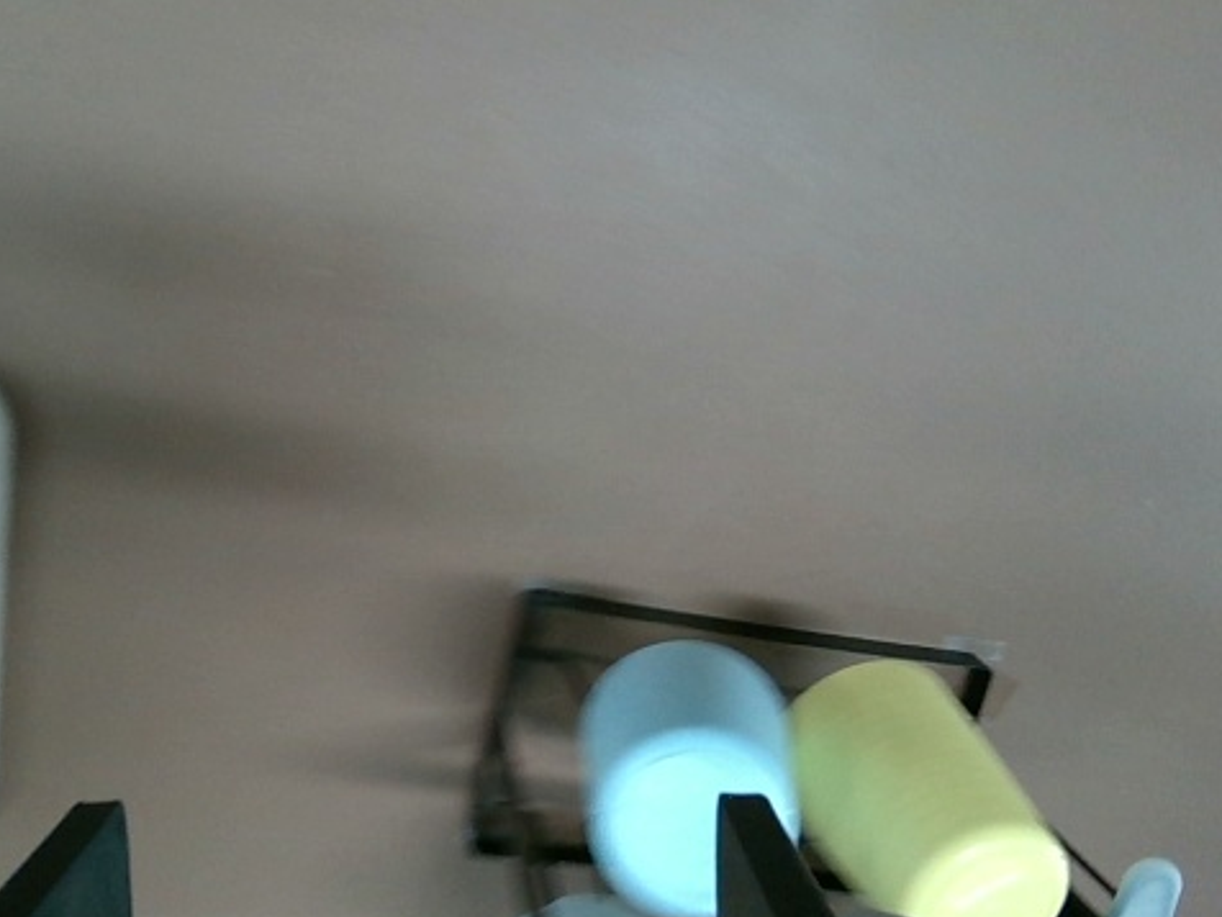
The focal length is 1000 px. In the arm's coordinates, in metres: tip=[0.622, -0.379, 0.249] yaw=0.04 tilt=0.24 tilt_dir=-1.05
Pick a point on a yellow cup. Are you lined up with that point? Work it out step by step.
Yellow cup: at (920, 812)
Spot straight below the gripper: (394, 408)
Offset right in the picture ~ 0.159 m
Offset up in the picture ~ -0.100 m
Picture right, in the arm's axes = (cos(yaw), sin(yaw)) = (cos(0.04), sin(0.04)) = (0.999, 0.040)
Picture up, in the arm's axes = (-sin(yaw), cos(yaw)) = (-0.040, 0.999)
Move = offset right * picture right + offset up * picture up = 0.159 * (0.999, 0.040) + (-0.100) * (-0.040, 0.999) = (0.163, -0.094) m
New position = tip + move = (0.622, -0.379) + (0.163, -0.094) = (0.785, -0.473) m
Length of the move = sqrt(0.163**2 + (-0.094)**2) = 0.188 m
Lined up (within 0.02 m)? 0.188 >= 0.02, so no
